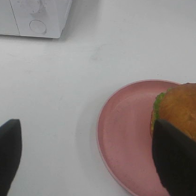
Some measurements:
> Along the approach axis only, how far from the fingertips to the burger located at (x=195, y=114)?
14.9 cm.
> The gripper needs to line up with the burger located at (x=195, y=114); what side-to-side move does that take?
It's 13.5 cm right.
